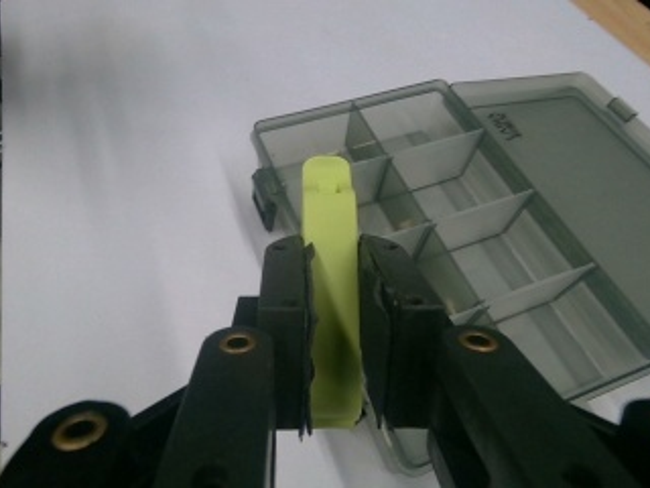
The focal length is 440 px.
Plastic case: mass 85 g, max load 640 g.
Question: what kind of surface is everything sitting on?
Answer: It's a plain white surface.

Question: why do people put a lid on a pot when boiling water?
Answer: The lid traps heat so the water boils faster.

Question: Where along the depth axis is the spot at pixel (92, 301), counting from the camera, in m?
Answer: 0.231

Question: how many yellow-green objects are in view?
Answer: There is one yellow-green object.

Question: Pick the nearer of the spot at pixel (181, 116) and the spot at pixel (25, 417).
Answer: spot at pixel (25, 417)

Question: what's the gap in depth from the spot at pixel (299, 405) to the open organizer box at (510, 253)
(Unit: m)
Answer: 0.193

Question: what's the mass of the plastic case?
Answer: 85 g

Question: Is the spot at pixel (504, 377) or is the spot at pixel (17, 397) the farther one from the camera?
Answer: spot at pixel (17, 397)

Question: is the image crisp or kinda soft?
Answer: It's fairly soft and a bit grainy.

